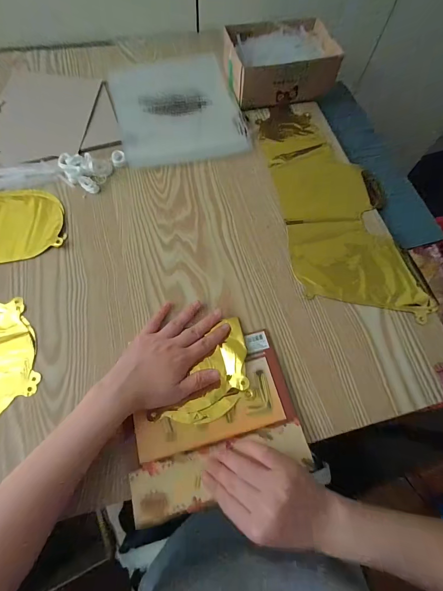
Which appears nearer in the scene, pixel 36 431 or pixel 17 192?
pixel 36 431

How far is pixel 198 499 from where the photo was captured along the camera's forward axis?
29.3 centimetres

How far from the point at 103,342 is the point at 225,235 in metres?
0.226

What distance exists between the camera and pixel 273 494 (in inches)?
10.07

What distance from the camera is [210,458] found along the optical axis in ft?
1.005

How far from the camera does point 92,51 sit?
1.930 feet

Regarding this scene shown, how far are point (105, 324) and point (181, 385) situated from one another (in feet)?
0.441

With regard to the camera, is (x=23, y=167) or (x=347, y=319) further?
(x=23, y=167)

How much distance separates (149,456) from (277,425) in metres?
0.145

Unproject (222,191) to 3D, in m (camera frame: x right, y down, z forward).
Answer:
(0.002, -0.168, 0.465)

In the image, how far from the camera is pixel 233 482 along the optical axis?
278 millimetres

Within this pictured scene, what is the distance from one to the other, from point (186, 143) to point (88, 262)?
10.56 inches

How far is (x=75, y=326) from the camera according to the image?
37.0 cm

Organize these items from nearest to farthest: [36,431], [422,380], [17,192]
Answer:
[36,431] → [422,380] → [17,192]

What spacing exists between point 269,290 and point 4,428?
1.163 feet

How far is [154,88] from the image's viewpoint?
53.3 centimetres

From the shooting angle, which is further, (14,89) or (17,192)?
(14,89)

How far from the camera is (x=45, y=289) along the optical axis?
38.9 centimetres

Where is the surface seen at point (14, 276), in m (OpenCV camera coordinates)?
(-0.282, -0.025, 0.392)

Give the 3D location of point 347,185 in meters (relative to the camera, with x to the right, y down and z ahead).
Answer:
(0.212, -0.184, 0.483)

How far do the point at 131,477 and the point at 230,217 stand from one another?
0.361 m

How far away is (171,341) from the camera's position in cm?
34.0

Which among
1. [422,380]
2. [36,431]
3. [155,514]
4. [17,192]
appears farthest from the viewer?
[17,192]
